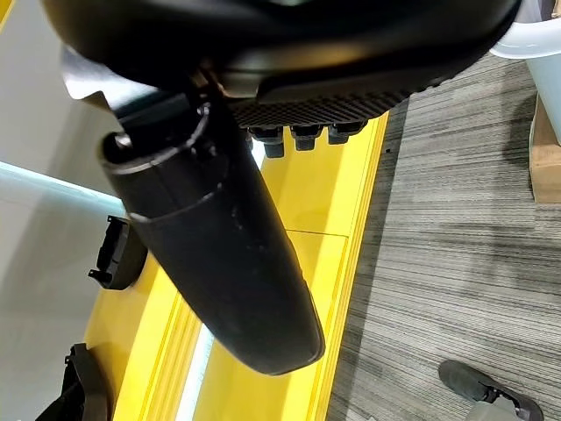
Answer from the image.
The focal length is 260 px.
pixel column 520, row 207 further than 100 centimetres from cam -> no
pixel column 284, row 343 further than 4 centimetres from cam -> yes
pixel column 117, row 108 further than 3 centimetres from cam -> yes
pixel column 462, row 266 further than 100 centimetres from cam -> no
